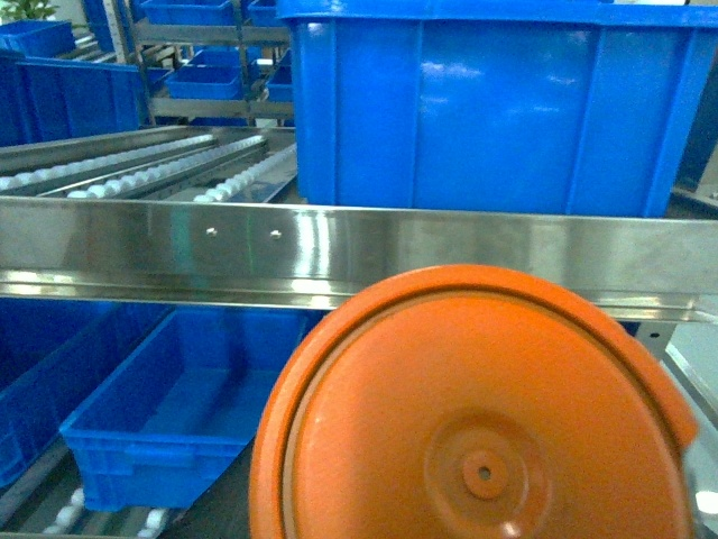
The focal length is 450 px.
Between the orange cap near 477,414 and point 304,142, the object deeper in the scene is point 304,142.
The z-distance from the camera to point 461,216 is 37 cm.
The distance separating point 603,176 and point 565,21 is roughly 13 cm.
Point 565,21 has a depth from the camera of 32 cm.
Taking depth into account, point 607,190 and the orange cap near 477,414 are 36 cm apart.
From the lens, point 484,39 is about 34 cm away.
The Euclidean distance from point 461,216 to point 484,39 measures 13 cm.
